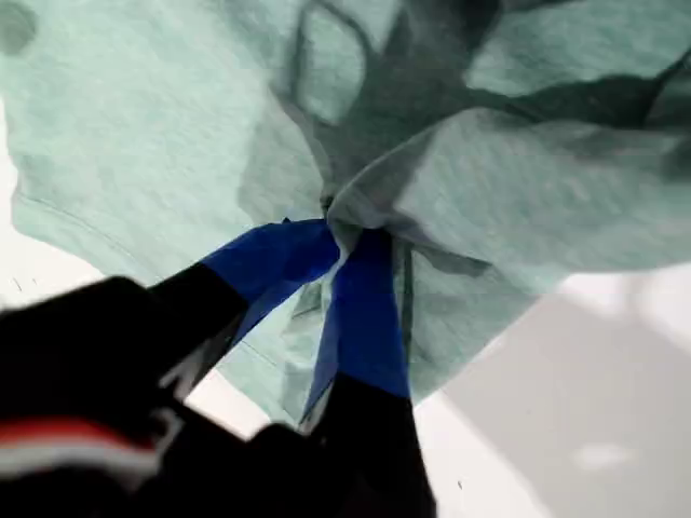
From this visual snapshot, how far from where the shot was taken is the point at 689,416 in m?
0.13

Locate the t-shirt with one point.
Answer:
(131, 128)
